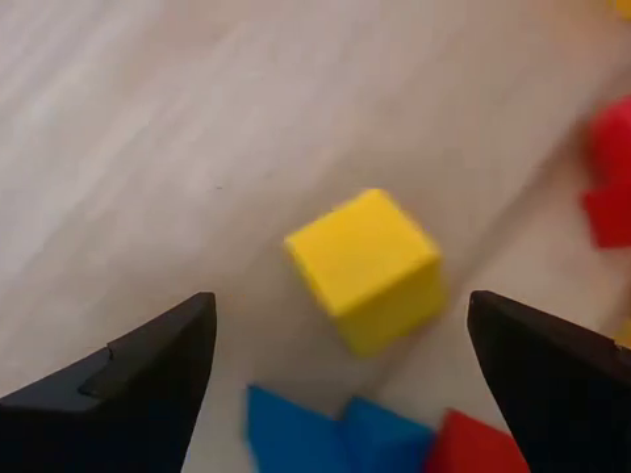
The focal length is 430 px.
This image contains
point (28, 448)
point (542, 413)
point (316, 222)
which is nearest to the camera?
point (28, 448)

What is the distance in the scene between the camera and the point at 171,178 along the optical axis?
11.5 centimetres

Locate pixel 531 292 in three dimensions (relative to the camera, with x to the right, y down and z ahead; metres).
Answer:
(0.066, 0.017, 0.132)

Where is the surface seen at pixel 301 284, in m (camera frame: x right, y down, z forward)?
(-0.004, 0.014, 0.121)

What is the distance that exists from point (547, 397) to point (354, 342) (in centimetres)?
4.6

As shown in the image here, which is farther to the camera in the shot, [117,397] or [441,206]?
[441,206]

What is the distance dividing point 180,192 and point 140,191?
0.036ft

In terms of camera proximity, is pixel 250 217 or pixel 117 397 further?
pixel 250 217

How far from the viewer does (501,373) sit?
9.4cm

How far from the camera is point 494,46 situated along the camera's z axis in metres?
0.130

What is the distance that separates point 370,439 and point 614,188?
0.315ft

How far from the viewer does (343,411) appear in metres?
0.124

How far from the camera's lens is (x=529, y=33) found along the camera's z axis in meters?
0.131

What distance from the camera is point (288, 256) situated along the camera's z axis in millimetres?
120

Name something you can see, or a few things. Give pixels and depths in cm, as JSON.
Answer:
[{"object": "small yellow cube", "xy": [366, 267], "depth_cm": 10.2}]

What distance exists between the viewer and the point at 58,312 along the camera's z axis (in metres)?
0.110

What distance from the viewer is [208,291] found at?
11.7 centimetres
